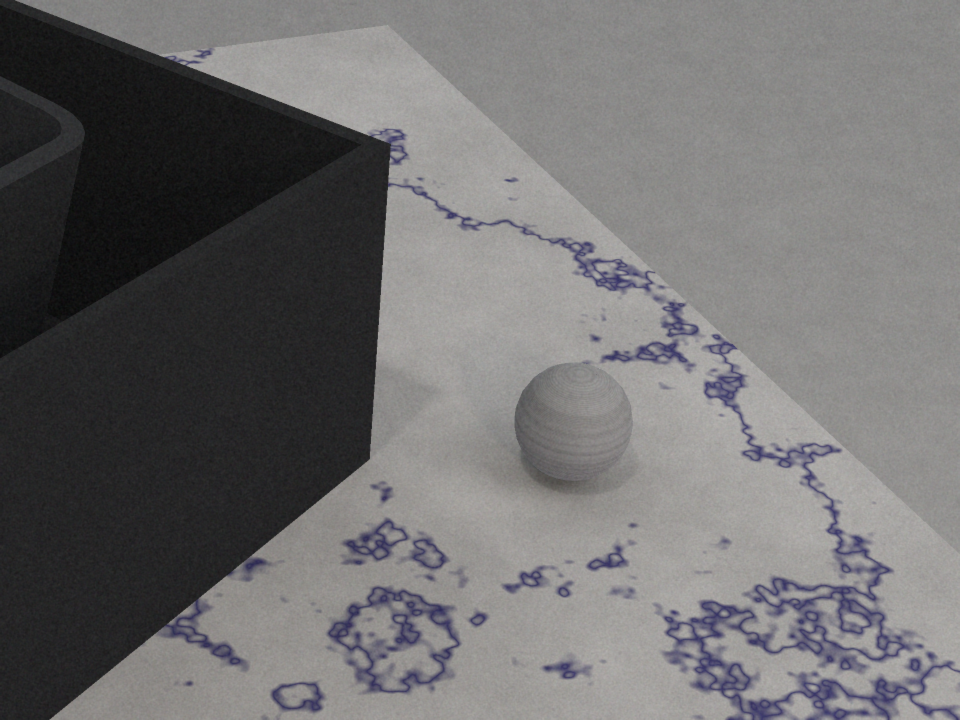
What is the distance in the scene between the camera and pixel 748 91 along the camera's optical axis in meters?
2.773

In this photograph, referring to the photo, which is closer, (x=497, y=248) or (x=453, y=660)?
(x=453, y=660)

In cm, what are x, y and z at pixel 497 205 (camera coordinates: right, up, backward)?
(0.7, 6.6, -76.6)

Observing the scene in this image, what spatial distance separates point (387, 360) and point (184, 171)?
0.114 meters

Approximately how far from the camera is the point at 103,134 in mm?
603

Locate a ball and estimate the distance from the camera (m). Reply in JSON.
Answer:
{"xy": [573, 421], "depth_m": 0.586}

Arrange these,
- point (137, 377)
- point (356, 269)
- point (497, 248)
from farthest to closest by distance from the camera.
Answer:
point (497, 248) → point (356, 269) → point (137, 377)

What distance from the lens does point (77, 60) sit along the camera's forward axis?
1.950 ft

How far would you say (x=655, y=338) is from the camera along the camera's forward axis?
0.690 m

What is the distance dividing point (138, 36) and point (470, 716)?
2364 millimetres

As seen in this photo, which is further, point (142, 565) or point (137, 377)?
point (142, 565)

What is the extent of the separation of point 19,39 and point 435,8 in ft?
7.790

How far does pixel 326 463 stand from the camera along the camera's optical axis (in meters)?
0.586

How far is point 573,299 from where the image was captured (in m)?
0.709

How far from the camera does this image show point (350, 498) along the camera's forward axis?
0.593m

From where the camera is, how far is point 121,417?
47.6 cm

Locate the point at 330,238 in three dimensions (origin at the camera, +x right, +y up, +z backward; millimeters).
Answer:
(-44, 36, -535)

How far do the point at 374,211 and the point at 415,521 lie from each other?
0.105 meters
